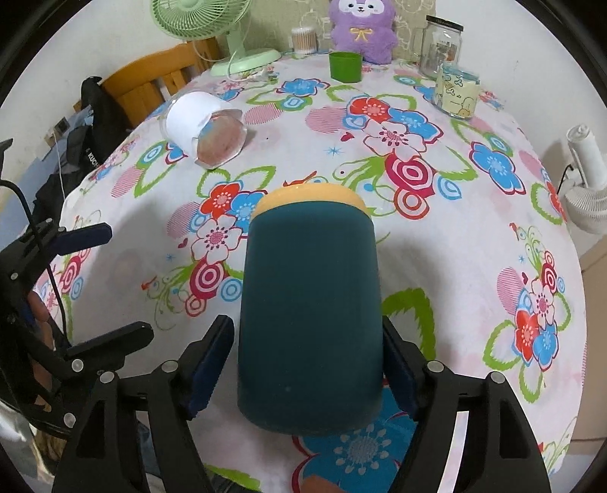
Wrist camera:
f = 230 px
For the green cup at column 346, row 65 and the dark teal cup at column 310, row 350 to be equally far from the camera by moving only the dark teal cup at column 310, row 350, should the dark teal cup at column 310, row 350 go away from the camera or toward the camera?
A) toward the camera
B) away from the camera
B
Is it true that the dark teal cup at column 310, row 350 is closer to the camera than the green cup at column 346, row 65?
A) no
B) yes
B
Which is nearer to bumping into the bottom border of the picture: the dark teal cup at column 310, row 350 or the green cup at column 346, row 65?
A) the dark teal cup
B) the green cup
A
